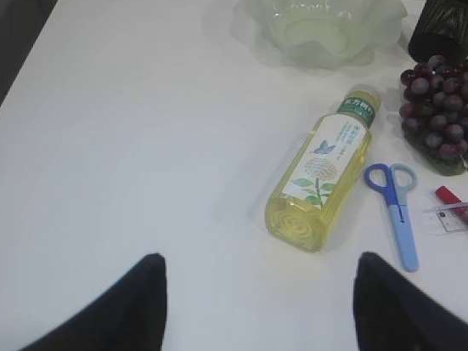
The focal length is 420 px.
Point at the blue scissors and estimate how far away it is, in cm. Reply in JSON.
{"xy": [395, 206], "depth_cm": 42.0}
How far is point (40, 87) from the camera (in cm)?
51.1
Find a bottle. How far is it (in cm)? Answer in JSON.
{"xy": [323, 178], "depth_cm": 36.8}
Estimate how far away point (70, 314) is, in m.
0.346
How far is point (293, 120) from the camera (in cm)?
49.9
